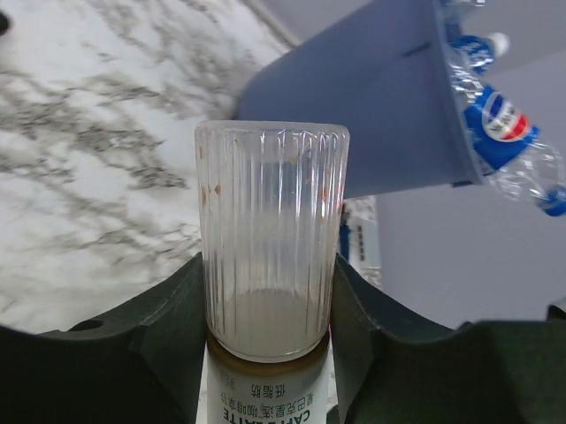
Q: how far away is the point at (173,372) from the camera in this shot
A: 3.4 inches
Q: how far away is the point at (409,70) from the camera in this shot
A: 12.0 inches
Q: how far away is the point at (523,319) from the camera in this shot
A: 26.2 inches
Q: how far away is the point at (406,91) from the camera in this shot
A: 12.3 inches
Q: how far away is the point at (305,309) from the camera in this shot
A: 4.6 inches
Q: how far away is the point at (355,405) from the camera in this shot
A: 3.2 inches
